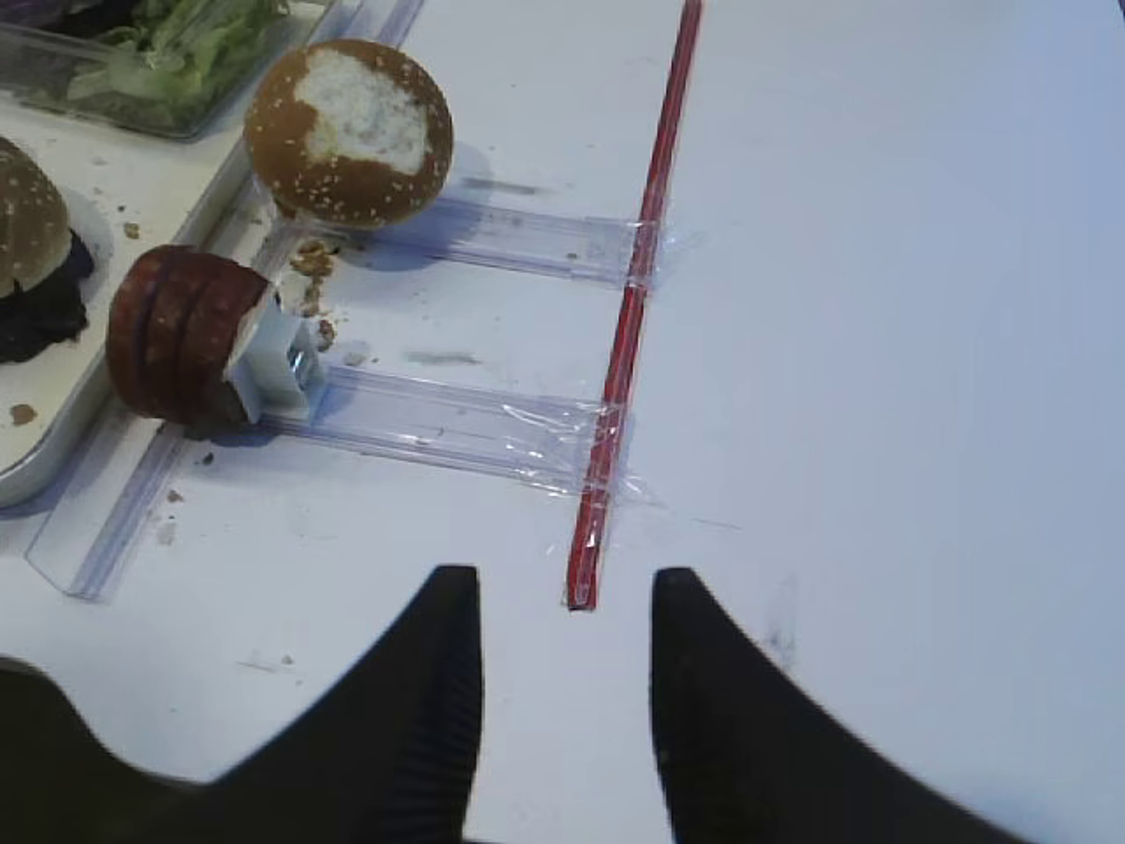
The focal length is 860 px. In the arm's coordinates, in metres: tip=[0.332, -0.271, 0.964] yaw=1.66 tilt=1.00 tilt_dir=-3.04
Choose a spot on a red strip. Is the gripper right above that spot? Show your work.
Red strip: pixel (635, 301)
Going straight down, the gripper lands at: (569, 835)
Offset right in the image ≈ 0.030 m
Offset up in the image ≈ 0.213 m
Image right, in the arm's axes = (cos(yaw), sin(yaw)) = (cos(1.66), sin(1.66)) = (-0.089, 0.996)
Image up, in the arm's axes = (-sin(yaw), cos(yaw)) = (-0.996, -0.089)
Move = offset right · image right + offset up · image up = 0.030 · (-0.089, 0.996) + 0.213 · (-0.996, -0.089) = (-0.215, 0.011) m
Goal = tip + move = (0.332, -0.271) + (-0.215, 0.011) = (0.117, -0.260) m
Distance to move = √((-0.215)² + 0.011²) = 0.215 m
Lined up (within 0.02 m)? 0.215 ≥ 0.02, so no
